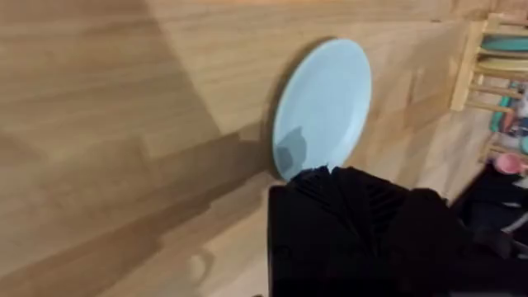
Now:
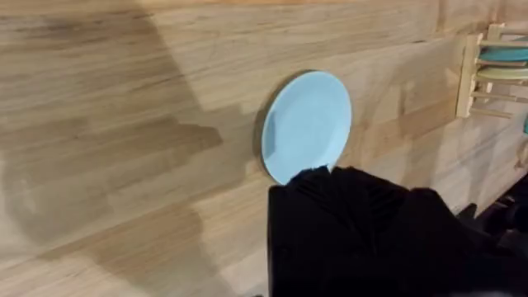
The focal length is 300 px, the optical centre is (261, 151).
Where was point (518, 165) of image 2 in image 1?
[479, 161]
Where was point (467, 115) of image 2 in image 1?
[461, 108]
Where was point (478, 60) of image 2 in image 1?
[480, 49]
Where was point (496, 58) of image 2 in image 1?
[499, 47]
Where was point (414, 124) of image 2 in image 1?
[417, 116]
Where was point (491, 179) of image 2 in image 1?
[460, 174]
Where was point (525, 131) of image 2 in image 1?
[492, 129]
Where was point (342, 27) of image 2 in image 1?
out of view
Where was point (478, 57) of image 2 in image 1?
[481, 46]
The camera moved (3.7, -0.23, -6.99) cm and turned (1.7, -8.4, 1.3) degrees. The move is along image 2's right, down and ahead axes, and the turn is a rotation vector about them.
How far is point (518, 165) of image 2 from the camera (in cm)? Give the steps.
Same point in image 1: (479, 161)
Lens distortion: small
With the camera's turn undone = (479, 161) rotated by (-1.7, 8.4, -1.3) degrees = (556, 166)
Shift in x = 556 - 518 = 38 px
Pixels from centre = 556 - 261 = 295 px
Depth = (focal length * move right - pixels from centre * move ahead) / shift = (300 * 3.7 - 295 * (-6.99)) / 38 = (1110 - (-2062.05)) / 38 = 3172.05 / 38 = 83.5 cm
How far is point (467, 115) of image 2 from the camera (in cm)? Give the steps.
Same point in image 1: (461, 108)
Lens distortion: small
With the camera's turn undone = (461, 108) rotated by (-1.7, 8.4, -1.3) degrees = (530, 107)
Shift in x = 530 - 467 = 63 px
Pixels from centre = 530 - 261 = 269 px
Depth = (focal length * move right - pixels from centre * move ahead) / shift = (300 * 3.7 - 269 * (-6.99)) / 63 = (1110 - (-1880.31)) / 63 = 2990.31 / 63 = 47.5 cm
